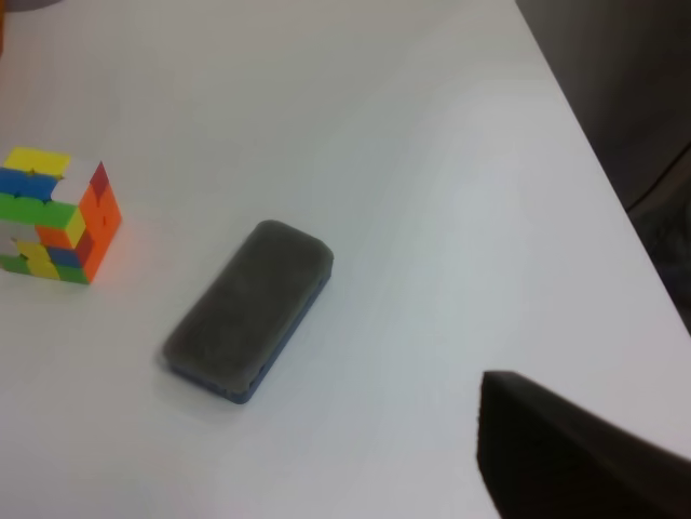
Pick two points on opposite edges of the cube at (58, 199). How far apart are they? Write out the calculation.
Actual size ≈ 6.6 cm
Opposite edges: (45, 277), (67, 155)
Apparent size = √((67 − 45)² + (277 − 155)²) = 124 px
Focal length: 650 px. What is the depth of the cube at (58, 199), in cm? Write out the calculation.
Distance from the camera = focal length × actual size ÷ apparent size = 650 × 6.6 ÷ 124 = 34.6 cm
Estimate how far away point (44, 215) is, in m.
0.327
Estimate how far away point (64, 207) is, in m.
0.332
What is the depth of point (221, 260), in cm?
38.2
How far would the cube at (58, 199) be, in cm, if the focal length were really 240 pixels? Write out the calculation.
Distance from the camera = focal length × actual size ÷ apparent size = 240 × 6.6 ÷ 124 = 12.8 cm
